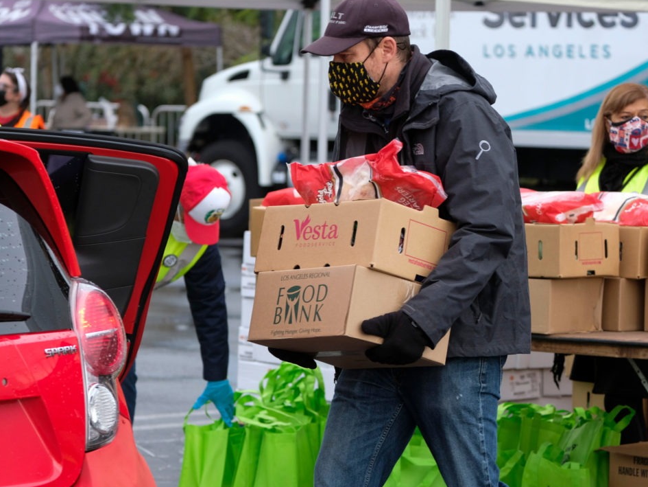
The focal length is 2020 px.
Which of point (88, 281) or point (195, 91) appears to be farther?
point (195, 91)

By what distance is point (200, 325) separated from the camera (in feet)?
33.1

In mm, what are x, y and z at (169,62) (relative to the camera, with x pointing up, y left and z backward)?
(5555, 4773, -62097)

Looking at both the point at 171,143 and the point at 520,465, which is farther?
the point at 171,143

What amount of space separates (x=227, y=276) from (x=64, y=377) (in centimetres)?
1842

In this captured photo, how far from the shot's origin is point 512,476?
27.6 ft

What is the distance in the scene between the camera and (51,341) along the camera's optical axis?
5.05 metres

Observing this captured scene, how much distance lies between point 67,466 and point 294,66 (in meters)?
22.1

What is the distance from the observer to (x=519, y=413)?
9.15m

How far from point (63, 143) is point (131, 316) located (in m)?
1.04

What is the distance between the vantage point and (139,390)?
14017 millimetres

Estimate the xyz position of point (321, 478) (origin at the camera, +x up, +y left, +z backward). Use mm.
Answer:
(-710, 8, -6104)

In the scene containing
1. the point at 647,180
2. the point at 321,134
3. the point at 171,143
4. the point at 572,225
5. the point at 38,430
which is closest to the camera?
the point at 38,430

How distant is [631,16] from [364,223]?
17.7 m

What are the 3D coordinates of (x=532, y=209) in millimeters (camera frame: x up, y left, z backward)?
(136, -824, -7959)

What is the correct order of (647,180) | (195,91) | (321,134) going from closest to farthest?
(647,180) → (321,134) → (195,91)

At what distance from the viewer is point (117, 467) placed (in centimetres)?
521

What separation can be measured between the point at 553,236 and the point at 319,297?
2151mm

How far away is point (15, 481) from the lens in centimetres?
485

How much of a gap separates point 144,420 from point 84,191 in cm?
585

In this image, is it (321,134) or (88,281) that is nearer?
(88,281)

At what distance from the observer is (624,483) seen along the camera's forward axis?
27.5 ft

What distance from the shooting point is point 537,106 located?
24169 millimetres
